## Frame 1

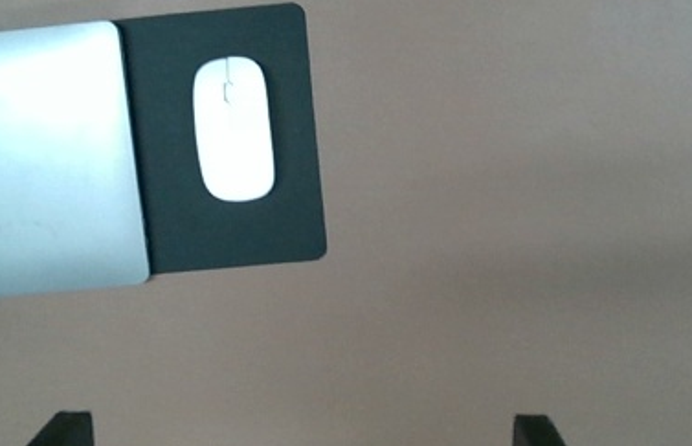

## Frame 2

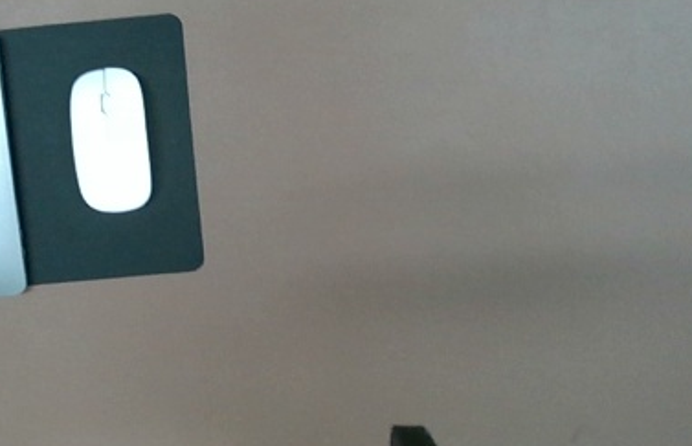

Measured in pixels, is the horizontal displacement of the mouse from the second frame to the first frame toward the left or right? Right
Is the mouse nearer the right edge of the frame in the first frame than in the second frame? Yes
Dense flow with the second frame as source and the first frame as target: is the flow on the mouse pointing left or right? Right
